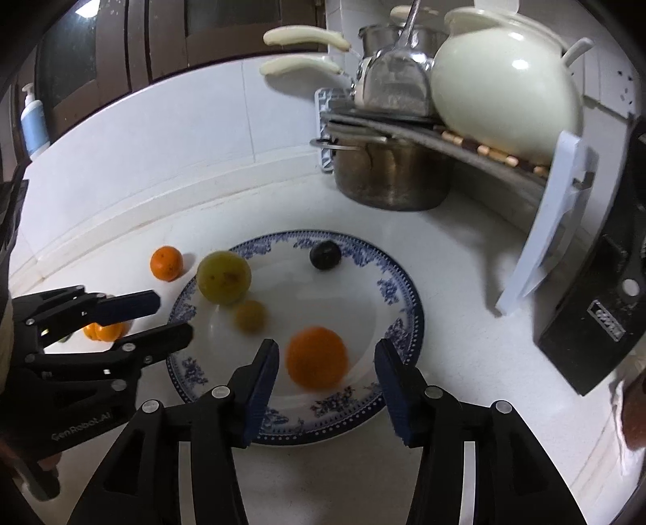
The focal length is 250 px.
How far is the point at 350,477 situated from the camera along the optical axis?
0.111 meters

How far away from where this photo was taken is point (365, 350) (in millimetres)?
171

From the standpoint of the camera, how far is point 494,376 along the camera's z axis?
14.9 centimetres

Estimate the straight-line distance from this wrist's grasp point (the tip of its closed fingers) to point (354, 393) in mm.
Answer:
42

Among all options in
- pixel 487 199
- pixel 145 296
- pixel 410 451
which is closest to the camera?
pixel 410 451

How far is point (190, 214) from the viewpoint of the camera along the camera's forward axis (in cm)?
36.6

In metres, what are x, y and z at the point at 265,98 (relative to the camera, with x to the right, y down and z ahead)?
(-0.106, -0.303, 0.332)

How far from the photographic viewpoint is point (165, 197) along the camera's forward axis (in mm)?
354

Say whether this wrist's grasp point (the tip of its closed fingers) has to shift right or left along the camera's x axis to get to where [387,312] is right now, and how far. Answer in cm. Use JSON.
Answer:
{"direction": "right", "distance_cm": 4.6}

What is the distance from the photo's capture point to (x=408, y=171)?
290 millimetres

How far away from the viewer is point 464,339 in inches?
6.95

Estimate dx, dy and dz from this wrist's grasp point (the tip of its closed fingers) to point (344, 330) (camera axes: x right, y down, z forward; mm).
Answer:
(12, 4, 59)

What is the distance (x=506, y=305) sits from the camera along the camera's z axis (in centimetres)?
16.2

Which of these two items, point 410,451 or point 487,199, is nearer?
point 410,451

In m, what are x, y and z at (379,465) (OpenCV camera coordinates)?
(0.031, 0.112, 0.115)

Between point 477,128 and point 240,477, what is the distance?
296mm

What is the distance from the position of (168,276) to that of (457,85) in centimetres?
33.0

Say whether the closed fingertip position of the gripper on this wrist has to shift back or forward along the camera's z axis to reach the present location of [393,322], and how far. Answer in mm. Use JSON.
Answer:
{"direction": "forward", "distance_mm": 54}

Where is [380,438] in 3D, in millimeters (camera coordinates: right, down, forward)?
(33, 100, 129)

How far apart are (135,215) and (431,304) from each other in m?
0.482

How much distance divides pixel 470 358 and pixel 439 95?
22.3 centimetres

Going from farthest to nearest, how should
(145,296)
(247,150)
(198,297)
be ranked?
(247,150) > (198,297) > (145,296)

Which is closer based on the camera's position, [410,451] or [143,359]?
[143,359]

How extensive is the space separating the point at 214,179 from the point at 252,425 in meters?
0.416

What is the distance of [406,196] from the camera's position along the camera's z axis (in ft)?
1.026

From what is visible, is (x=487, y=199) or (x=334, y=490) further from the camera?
(x=487, y=199)

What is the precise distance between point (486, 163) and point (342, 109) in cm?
27.0
